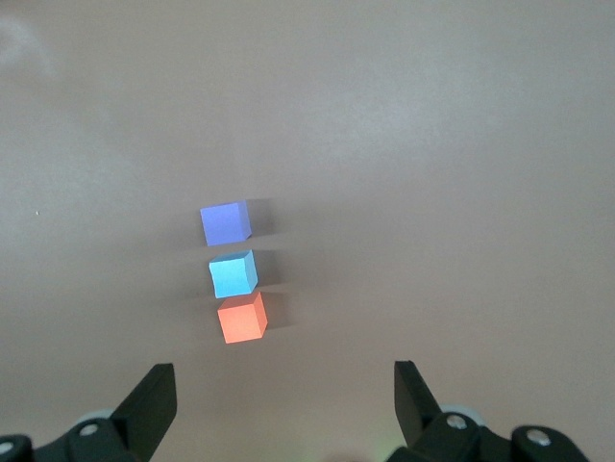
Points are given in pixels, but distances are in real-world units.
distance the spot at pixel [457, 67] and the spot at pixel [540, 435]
Around 59cm.

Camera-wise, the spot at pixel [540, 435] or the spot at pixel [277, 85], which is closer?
The spot at pixel [540, 435].

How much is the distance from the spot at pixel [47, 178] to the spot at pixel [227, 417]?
Around 55cm.

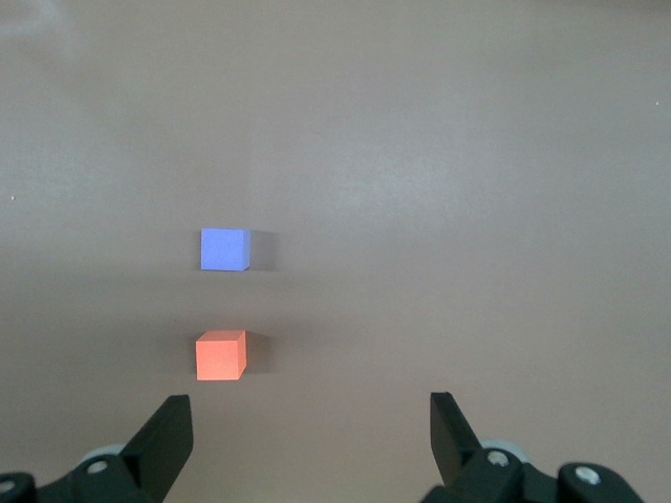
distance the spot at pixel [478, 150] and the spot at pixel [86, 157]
Around 62cm.

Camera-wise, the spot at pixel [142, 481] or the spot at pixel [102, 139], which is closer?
The spot at pixel [142, 481].

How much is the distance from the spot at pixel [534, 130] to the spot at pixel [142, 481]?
Around 69cm.

